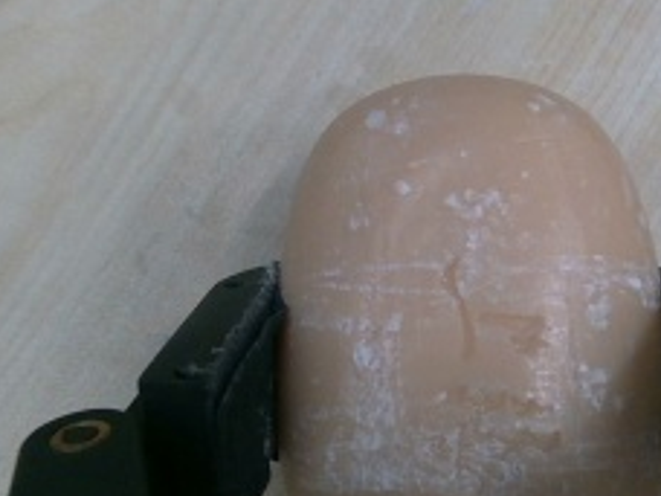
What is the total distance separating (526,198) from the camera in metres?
0.073

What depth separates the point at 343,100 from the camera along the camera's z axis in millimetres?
129

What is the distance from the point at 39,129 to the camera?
5.25 inches

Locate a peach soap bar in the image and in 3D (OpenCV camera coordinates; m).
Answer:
[471, 346], at (0.016, 0.011, 0.070)

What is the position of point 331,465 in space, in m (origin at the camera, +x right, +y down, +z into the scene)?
(0.000, 0.025, 0.073)

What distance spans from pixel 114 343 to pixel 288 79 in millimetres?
61

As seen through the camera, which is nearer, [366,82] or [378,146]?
[378,146]

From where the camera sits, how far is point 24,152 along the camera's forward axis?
5.22 inches

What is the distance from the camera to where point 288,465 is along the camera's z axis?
0.264 ft

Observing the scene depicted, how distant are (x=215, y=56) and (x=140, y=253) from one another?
0.043 metres

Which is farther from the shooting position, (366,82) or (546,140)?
(366,82)

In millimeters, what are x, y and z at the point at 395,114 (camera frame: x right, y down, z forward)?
(9, -17, 81)

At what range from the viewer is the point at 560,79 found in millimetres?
125

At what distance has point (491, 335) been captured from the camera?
7.0cm

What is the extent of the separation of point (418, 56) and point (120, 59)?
0.060 m

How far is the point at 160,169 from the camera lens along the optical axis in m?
0.129
